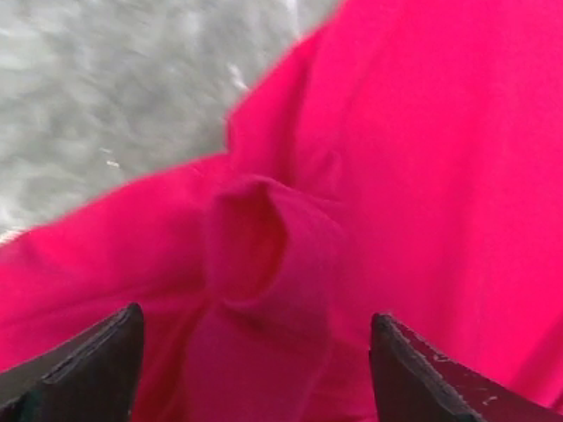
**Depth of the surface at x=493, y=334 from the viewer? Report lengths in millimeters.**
about 213 millimeters

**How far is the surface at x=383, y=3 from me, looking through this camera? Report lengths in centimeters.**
about 20.7 centimeters

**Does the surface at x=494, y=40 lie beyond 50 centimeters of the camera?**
no

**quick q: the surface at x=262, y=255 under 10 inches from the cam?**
yes

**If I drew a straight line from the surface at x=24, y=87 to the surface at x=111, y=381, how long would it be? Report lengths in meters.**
about 0.103 meters

